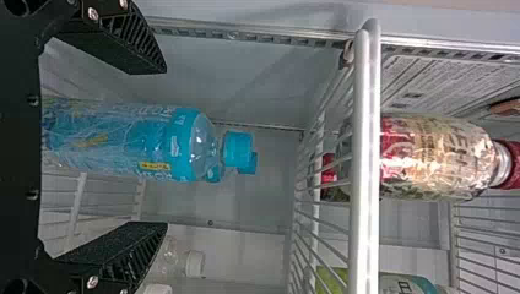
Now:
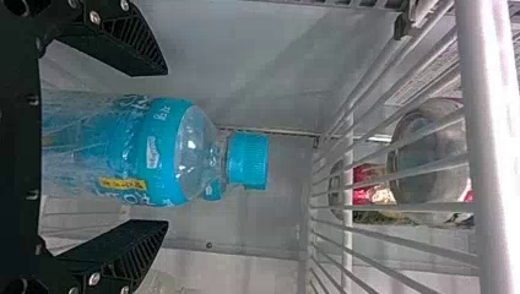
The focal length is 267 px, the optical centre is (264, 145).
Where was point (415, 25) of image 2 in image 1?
[349, 61]
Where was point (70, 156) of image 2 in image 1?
[121, 147]
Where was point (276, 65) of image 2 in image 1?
[263, 78]
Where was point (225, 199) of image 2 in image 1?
[224, 182]
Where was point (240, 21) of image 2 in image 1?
[234, 51]
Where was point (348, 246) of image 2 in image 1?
[316, 216]
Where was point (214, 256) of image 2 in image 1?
[214, 231]
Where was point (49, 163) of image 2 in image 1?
[108, 151]
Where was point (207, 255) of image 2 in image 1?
[209, 230]
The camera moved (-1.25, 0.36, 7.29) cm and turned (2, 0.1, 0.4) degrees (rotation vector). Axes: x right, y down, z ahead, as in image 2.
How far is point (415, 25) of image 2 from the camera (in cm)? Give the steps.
Match in image 1: (349, 61)
Lens distortion: small
With the camera's turn undone = (349, 61) rotated by (-2, -0.1, -0.4) degrees = (347, 71)
Shift in x = 347 - 415 = -68 px
Pixels from centre = 347 - 264 = 83 px
Depth = (focal length * move right - pixels from centre * move ahead) / shift = (267 * (-1.25) - 83 * 7.29) / (-68) = (-333.75 - 605.07) / (-68) = -938.82 / (-68) = 13.8 cm
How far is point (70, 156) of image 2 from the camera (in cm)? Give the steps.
Match in image 1: (121, 147)
Lens distortion: small
With the camera's turn undone = (121, 147) rotated by (-2, -0.1, -0.4) degrees = (120, 157)
Shift in x = 120 - 70 = 50 px
Pixels from centre = 120 - 264 = -144 px
Depth = (focal length * move right - pixels from centre * move ahead) / shift = (267 * (-1.25) - (-144) * 7.29) / 50 = (-333.75 - (-1049.76)) / 50 = 716.01 / 50 = 14.3 cm
